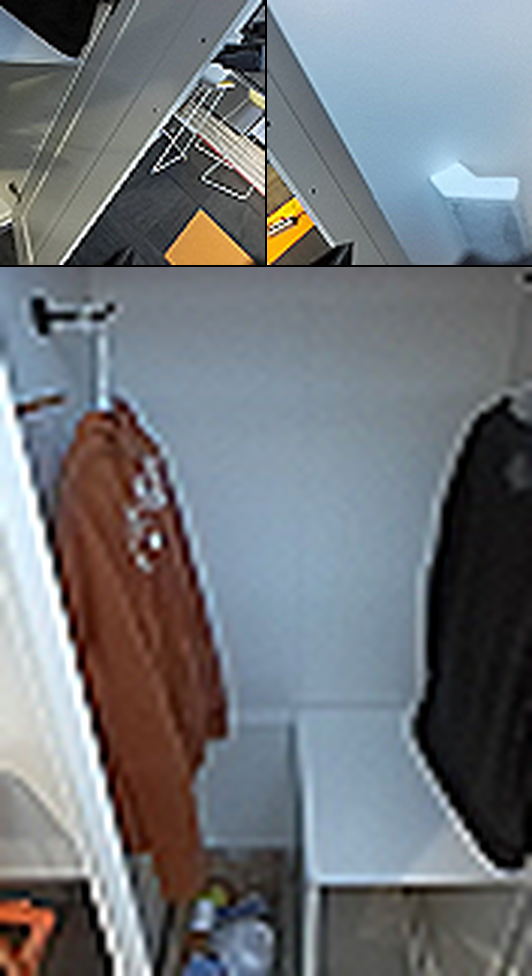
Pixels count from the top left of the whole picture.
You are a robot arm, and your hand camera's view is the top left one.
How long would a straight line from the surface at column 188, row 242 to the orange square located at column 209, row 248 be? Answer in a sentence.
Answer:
The direct distance between the surface at column 188, row 242 and the orange square located at column 209, row 248 works out to 158 millimeters.
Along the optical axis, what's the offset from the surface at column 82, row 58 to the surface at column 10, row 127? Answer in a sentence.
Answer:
With the surface at column 82, row 58 set to zero depth, the surface at column 10, row 127 sits at 286 millimeters.
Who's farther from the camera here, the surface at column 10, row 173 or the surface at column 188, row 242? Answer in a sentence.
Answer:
Depth comparison of the surface at column 10, row 173 and the surface at column 188, row 242: the farther is the surface at column 188, row 242.
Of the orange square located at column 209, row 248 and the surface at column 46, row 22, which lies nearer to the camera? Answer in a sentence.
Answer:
Comparing the orange square located at column 209, row 248 with the surface at column 46, row 22, the nearer to the camera is the surface at column 46, row 22.
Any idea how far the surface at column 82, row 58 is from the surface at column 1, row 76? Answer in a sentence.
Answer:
The segment joining the surface at column 82, row 58 and the surface at column 1, row 76 has a length of 397 millimeters.
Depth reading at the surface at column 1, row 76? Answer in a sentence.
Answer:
From the viewpoint of this photo, the surface at column 1, row 76 is 981 millimeters away.
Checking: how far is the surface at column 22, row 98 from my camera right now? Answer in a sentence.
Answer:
From the lens, the surface at column 22, row 98 is about 943 millimeters away.
